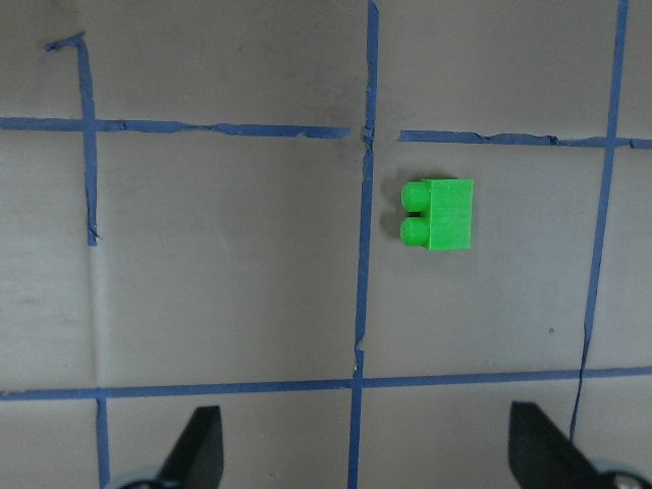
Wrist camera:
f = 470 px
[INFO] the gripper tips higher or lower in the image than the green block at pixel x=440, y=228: lower
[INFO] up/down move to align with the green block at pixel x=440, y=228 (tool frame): up: 1.7 inches
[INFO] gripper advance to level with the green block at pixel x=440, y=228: 10.2 inches
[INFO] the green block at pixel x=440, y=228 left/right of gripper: right
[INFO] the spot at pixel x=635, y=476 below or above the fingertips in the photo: below
